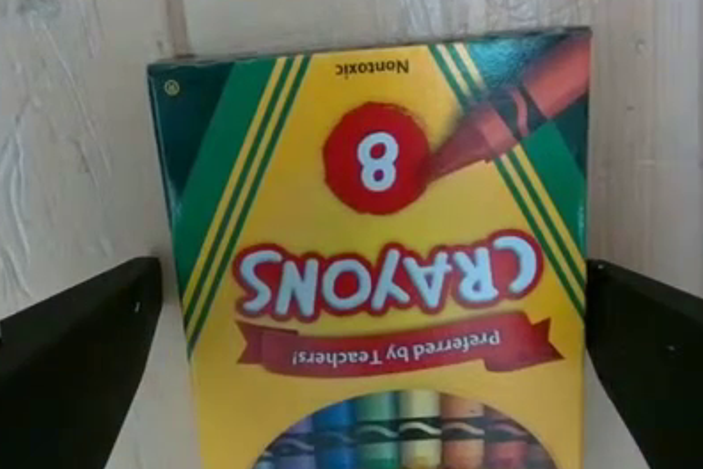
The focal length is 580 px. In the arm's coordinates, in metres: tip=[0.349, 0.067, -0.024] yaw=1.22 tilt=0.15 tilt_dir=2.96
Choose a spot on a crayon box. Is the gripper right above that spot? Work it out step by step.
Crayon box: pixel (375, 167)
Where the gripper would land: (372, 280)
Gap right in the image ≈ -0.001 m
Gap up in the image ≈ 0.025 m
Image right, in the arm's axes = (cos(yaw), sin(yaw)) = (cos(1.22), sin(1.22)) = (0.344, 0.939)
Image up, in the arm's axes = (-sin(yaw), cos(yaw)) = (-0.939, 0.344)
Move = gap right × image right + gap up × image up = -0.001 × (0.344, 0.939) + 0.025 × (-0.939, 0.344) = (-0.024, 0.008) m
Target = tip + move = (0.349, 0.067) + (-0.024, 0.008) = (0.325, 0.075) m
Distance to move = √((-0.024)² + 0.008²) = 0.025 m
Lined up (within 0.02 m)? 0.025 ≥ 0.02, so no
